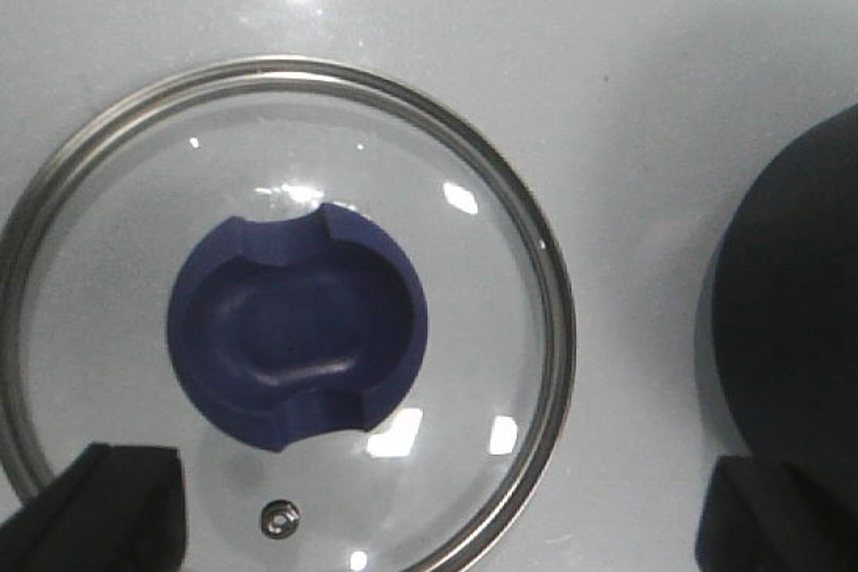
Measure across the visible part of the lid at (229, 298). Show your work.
Physical size ≈ 17.7 cm
Edges: (54, 155), (508, 525)
Size in pixels = √((508 − 54)² + (525 − 155)²) = 586 px
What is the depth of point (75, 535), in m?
0.08
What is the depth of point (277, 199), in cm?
24.3
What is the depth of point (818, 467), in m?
0.22
